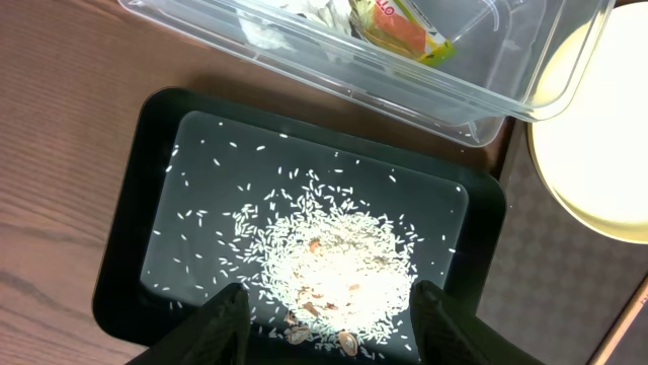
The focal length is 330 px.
Camera-to-yellow-and-orange wrapper at (390, 21) range?
[A] 252 millimeters
[B] 68 millimeters
[C] 485 millimeters
[D] 131 millimeters
Answer: A
Camera-to-black tray at (138, 312) range?
[A] 565 millimeters
[B] 387 millimeters
[C] 266 millimeters
[D] 822 millimeters
Answer: C
Camera-to-yellow plate at (588, 145) range?
[A] 269 millimeters
[B] 147 millimeters
[C] 80 millimeters
Answer: A
Which way, up or down in its own camera frame, should the end effector shift to point directly at the black tray at (138, 312)?
[A] down
[B] up
Answer: A
Measure the sideways offset of the yellow plate at (588, 145) from the jaws.
[A] 218 millimeters right
[B] 218 millimeters left
Answer: A
Measure how far the yellow-and-orange wrapper at (390, 21) sits above or below the gripper's centerline in the wrist view.
[A] 73 millimeters down
[B] 73 millimeters up
Answer: B
